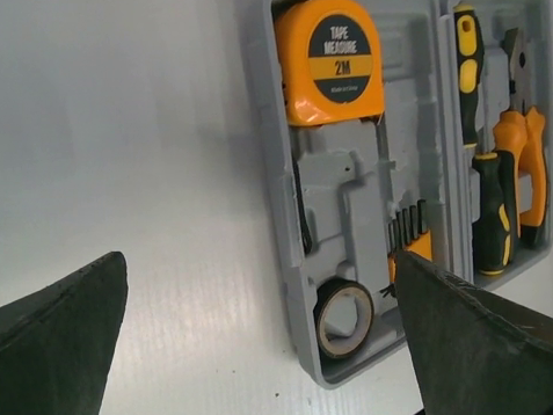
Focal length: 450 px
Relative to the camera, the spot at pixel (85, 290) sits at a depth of 4 inches.
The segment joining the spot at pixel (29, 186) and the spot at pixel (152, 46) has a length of 3 inches.
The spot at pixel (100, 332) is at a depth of 5 inches.
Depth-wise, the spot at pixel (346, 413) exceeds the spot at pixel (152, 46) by 4 inches.
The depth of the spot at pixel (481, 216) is 12 inches.
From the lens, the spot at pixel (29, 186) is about 7 inches away.
